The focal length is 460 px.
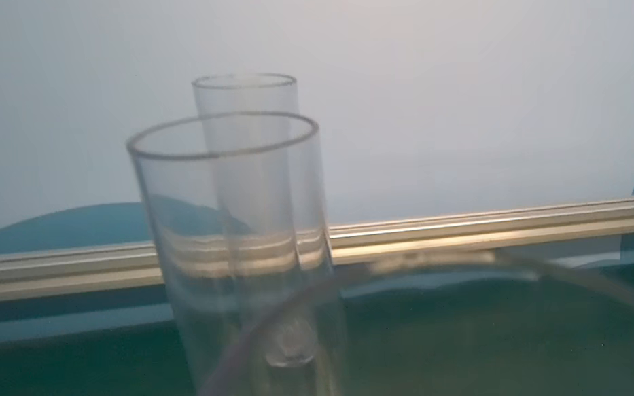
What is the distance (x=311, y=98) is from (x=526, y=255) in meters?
0.28

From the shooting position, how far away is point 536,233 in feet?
1.42

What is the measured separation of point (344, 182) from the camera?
0.47 meters

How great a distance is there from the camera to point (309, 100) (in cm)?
44.9

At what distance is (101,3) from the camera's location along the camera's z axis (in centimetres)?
43.0

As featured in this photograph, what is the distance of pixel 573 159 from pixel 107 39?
0.46m

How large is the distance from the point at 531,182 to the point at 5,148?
0.50 meters

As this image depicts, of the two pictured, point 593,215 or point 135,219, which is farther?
point 135,219

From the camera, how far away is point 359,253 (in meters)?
0.45

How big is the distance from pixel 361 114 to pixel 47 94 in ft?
0.86

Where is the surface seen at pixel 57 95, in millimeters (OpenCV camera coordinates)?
(-209, -78, 455)

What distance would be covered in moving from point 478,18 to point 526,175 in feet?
0.54

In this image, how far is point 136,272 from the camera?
17.75 inches

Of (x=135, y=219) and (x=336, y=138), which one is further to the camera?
(x=135, y=219)

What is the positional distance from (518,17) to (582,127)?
134mm

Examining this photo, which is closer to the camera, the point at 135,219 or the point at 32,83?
the point at 32,83

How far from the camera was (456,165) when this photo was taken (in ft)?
1.53

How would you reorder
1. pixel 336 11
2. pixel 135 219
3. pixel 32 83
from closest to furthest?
pixel 336 11 < pixel 32 83 < pixel 135 219

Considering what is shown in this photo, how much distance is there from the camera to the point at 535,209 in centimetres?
44.8

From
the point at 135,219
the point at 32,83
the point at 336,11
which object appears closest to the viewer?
the point at 336,11

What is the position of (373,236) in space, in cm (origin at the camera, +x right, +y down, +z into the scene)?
(5.8, 3.7, 44.9)

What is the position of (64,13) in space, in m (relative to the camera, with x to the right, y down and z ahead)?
(-0.191, -0.135, 0.434)

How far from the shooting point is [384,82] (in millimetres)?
441
